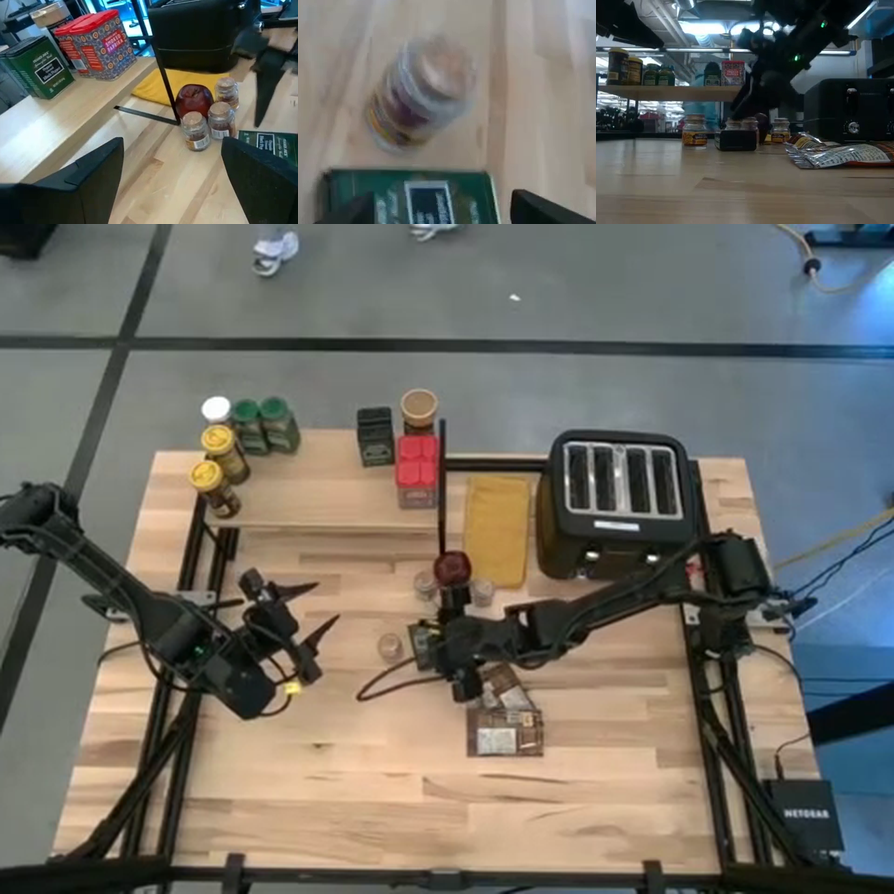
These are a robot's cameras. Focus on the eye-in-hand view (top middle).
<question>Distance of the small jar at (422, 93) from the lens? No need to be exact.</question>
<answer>14 centimetres.</answer>
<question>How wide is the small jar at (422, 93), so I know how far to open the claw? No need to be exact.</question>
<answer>4 centimetres.</answer>
